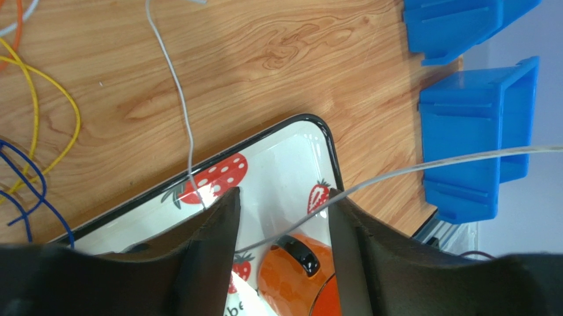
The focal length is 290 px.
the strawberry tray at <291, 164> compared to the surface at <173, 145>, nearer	surface at <173, 145>
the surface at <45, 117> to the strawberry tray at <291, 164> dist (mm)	202
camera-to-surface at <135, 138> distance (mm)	210
